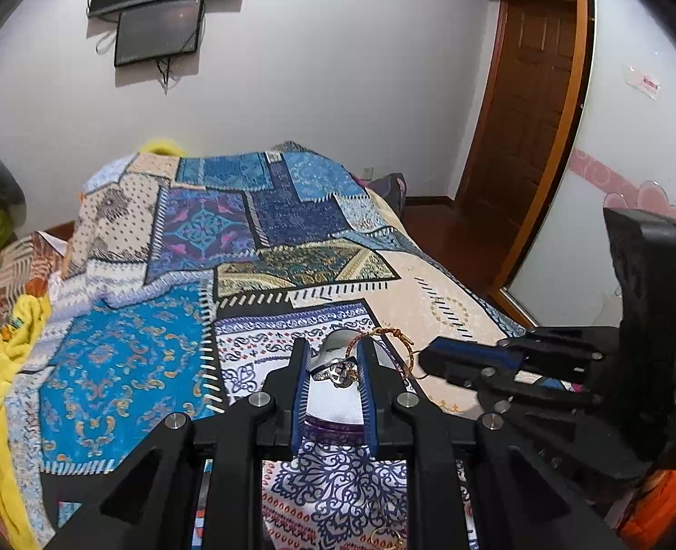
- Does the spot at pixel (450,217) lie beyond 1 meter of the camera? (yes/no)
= Yes.
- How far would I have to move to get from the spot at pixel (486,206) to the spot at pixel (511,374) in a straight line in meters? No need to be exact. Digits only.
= 2.0
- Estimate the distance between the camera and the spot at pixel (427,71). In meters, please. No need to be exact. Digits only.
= 1.3
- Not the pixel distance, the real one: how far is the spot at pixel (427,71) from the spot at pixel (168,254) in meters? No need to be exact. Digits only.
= 1.8
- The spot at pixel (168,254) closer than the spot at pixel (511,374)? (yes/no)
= No.
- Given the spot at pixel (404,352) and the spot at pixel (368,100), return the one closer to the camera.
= spot at pixel (404,352)
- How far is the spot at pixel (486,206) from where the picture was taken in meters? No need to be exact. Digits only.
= 1.8
